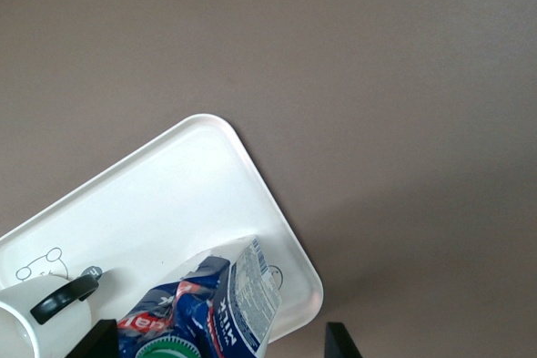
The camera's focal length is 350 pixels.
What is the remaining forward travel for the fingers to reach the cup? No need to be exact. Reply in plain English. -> Still 110 millimeters.
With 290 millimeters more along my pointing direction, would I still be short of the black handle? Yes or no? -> no
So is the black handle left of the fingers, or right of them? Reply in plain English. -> The answer is left.
